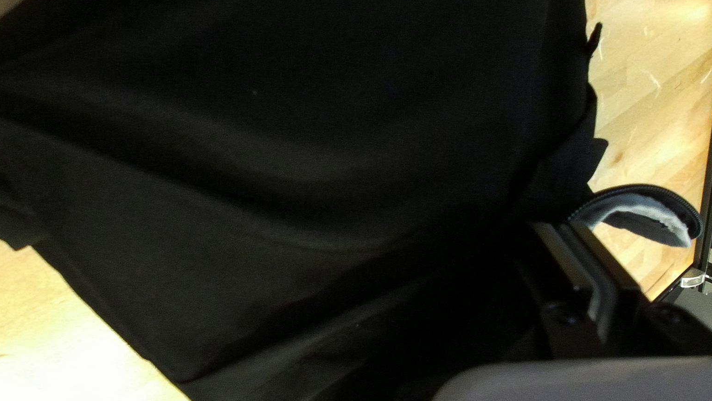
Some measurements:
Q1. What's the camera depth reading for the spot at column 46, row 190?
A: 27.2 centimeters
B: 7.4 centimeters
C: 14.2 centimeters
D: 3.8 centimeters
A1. C

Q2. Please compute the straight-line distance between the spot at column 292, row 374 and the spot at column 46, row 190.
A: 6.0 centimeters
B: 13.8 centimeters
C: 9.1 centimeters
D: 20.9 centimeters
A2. C

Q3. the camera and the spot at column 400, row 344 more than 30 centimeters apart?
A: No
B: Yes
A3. A

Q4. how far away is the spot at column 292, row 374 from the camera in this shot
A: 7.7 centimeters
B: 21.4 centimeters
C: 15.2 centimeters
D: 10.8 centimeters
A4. C

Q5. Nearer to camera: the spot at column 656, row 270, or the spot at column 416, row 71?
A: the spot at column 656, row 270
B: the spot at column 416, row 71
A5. B

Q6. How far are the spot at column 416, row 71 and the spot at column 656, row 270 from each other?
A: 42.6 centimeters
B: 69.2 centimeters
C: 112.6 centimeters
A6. B

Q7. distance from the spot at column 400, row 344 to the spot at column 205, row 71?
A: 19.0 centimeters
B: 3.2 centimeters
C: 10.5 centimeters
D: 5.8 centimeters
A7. C

